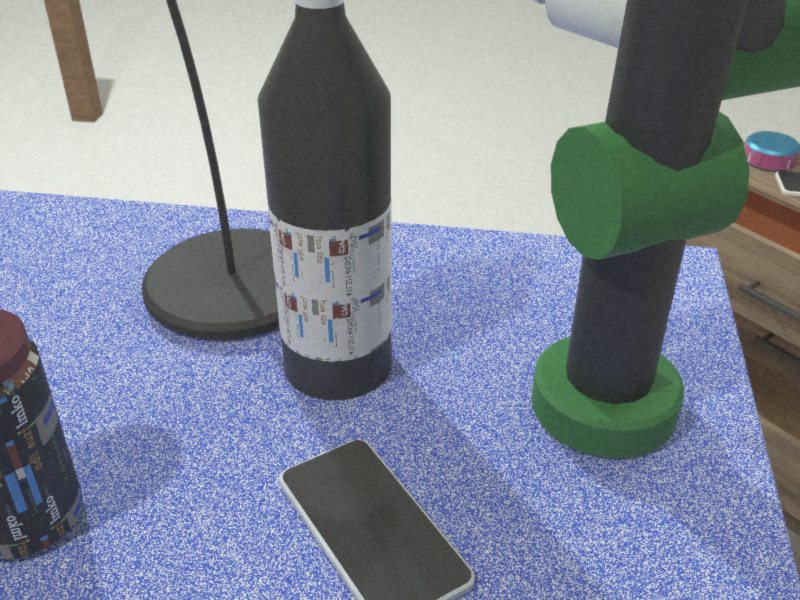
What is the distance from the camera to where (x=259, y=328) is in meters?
0.745

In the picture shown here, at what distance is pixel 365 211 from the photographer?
0.599 m

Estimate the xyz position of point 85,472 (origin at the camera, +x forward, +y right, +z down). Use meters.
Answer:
(0.628, -0.223, 0.122)

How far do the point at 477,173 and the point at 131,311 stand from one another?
89.64 inches

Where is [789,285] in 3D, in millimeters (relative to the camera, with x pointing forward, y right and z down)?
(1271, 559, -21)

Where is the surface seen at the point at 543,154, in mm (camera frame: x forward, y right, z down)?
(3074, 498, -505)

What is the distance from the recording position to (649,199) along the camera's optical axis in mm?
521

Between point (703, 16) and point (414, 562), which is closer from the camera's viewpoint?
point (703, 16)

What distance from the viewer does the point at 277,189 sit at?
59.5 centimetres

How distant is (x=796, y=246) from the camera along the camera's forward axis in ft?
4.746

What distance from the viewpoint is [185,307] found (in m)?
0.756

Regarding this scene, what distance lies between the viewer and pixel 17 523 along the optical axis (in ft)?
1.792

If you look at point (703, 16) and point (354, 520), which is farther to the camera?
point (354, 520)

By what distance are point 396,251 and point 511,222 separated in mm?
1889

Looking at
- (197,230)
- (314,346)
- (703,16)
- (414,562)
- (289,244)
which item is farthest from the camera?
(197,230)

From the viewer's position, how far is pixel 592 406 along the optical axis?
0.634 meters

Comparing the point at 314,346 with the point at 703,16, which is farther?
the point at 314,346

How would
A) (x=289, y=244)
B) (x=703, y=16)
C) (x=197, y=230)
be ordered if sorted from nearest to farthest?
(x=703, y=16), (x=289, y=244), (x=197, y=230)

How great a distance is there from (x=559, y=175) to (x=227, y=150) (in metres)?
2.650

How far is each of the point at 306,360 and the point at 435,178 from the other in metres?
2.312

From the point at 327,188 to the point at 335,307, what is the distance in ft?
0.318

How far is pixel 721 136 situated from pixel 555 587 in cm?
29.6

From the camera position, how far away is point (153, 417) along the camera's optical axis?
674 mm
